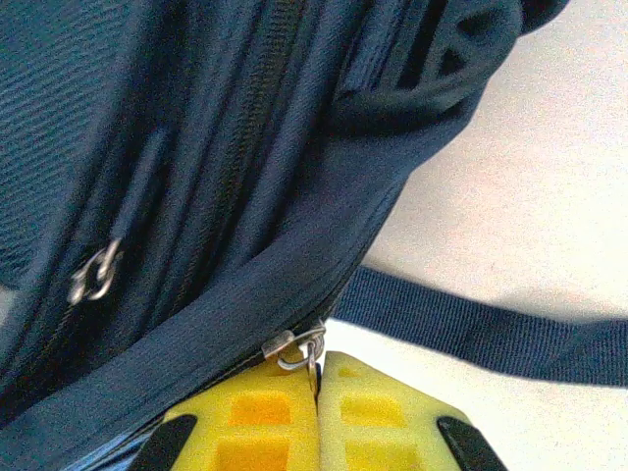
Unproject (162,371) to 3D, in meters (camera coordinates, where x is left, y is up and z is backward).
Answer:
(0.029, -0.026, -0.074)

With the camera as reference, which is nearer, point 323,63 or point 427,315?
point 323,63

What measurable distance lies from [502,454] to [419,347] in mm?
52

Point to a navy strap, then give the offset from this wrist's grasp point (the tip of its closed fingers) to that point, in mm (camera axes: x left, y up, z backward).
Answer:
[471,329], offset (-60, -2, -53)

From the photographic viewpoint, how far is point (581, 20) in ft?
0.43

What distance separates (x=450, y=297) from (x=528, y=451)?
6.6cm

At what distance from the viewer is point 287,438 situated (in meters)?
0.06

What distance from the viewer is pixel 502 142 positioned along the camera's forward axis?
140mm

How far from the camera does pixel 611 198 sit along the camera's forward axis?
0.13 metres

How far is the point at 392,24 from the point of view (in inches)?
3.54

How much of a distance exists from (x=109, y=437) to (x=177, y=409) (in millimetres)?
22

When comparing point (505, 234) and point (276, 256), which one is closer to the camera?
point (276, 256)

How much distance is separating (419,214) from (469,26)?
7.1 cm

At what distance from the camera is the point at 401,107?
0.09 meters

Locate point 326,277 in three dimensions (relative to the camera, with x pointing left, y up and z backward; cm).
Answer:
(-0.3, -0.9, -8.5)

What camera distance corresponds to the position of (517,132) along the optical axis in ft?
0.46

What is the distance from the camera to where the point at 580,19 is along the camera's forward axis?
13.2 centimetres
